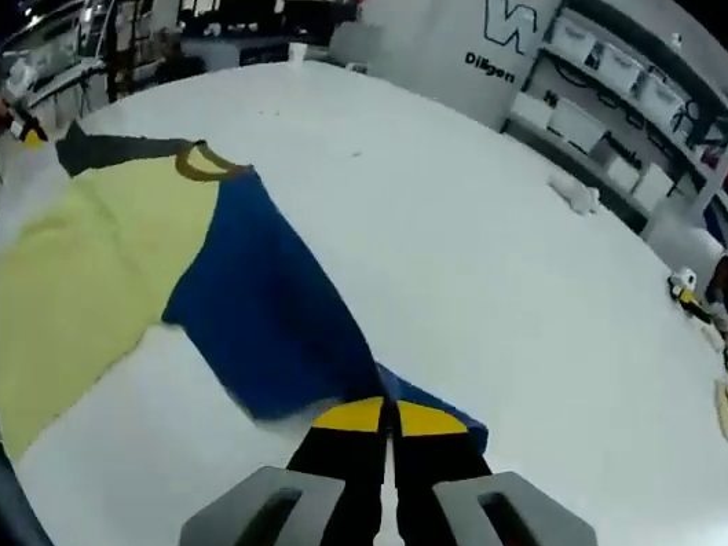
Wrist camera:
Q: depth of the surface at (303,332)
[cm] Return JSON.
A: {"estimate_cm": 20.4}
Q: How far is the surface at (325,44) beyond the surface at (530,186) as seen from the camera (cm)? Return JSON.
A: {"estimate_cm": 146.5}
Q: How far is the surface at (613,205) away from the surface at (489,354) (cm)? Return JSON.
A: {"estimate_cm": 244.5}
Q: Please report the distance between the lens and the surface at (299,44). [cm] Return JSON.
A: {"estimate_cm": 80.9}
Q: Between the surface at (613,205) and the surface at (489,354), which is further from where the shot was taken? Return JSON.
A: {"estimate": "surface at (613,205)"}
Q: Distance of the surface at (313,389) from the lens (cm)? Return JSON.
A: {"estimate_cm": 18.4}
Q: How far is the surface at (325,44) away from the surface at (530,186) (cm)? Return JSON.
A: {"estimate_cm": 246.6}
